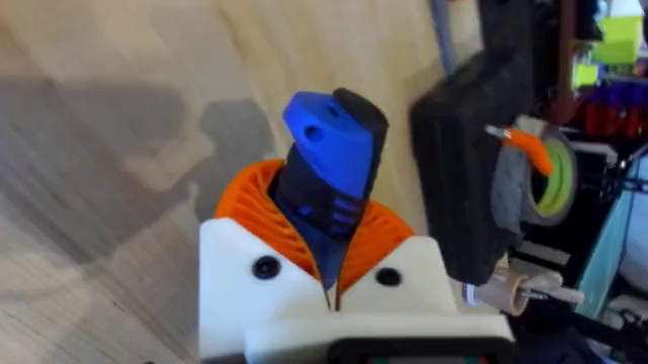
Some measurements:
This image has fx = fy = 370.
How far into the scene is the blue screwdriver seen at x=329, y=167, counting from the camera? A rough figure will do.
~16 centimetres
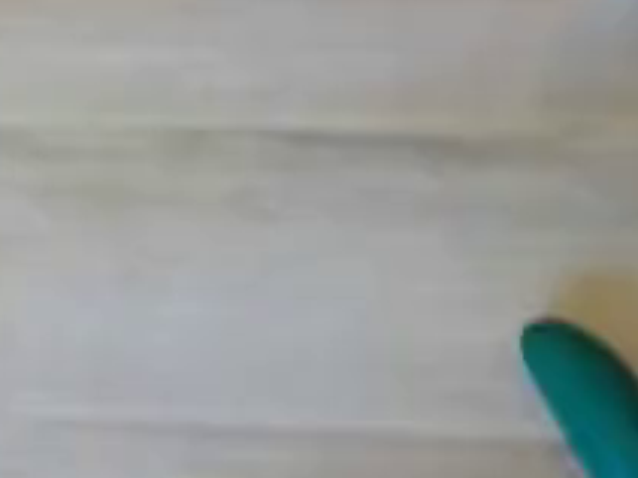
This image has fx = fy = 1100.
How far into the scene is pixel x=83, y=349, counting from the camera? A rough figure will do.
~46 centimetres
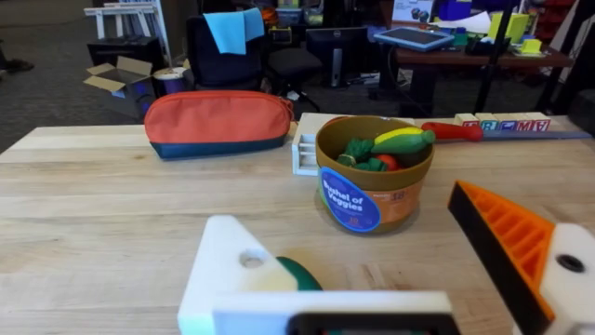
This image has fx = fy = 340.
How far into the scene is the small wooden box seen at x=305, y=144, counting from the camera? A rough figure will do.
~51 centimetres
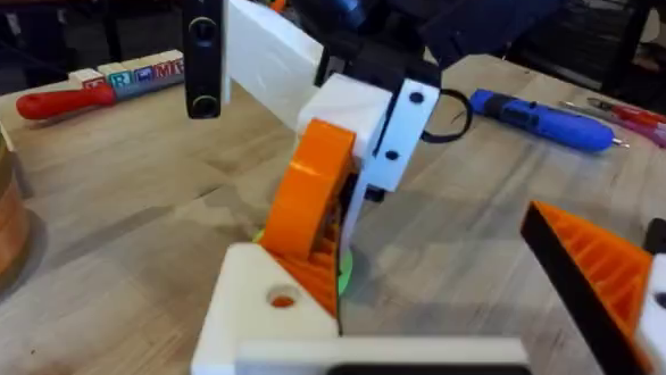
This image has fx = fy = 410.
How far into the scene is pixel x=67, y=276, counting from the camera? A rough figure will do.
~33 centimetres
